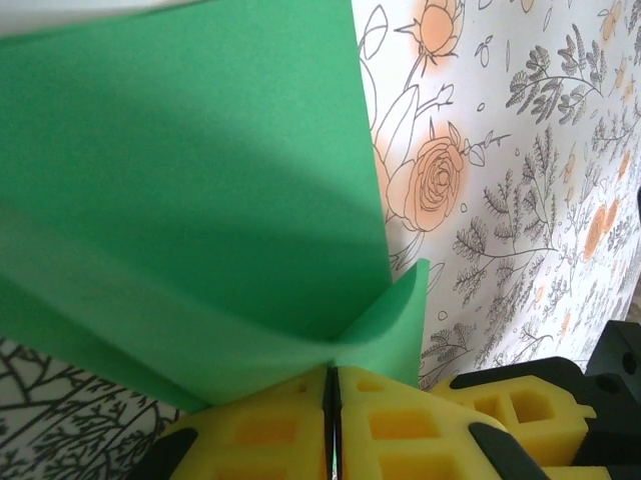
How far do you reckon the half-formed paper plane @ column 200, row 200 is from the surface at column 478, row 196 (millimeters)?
97 mm
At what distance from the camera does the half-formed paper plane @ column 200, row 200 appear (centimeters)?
6.0 cm
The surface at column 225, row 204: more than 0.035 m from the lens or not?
yes
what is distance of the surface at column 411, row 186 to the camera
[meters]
0.099 m
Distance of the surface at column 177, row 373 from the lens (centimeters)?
6.4 cm
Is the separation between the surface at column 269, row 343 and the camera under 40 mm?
no
